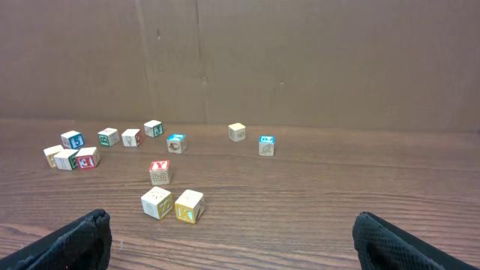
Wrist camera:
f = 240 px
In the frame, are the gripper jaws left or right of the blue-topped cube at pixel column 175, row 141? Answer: right
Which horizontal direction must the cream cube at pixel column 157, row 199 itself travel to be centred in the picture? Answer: right
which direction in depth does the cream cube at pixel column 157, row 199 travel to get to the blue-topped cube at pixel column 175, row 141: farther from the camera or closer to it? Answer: farther
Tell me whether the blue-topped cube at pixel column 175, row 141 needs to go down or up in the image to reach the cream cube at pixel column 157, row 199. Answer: down
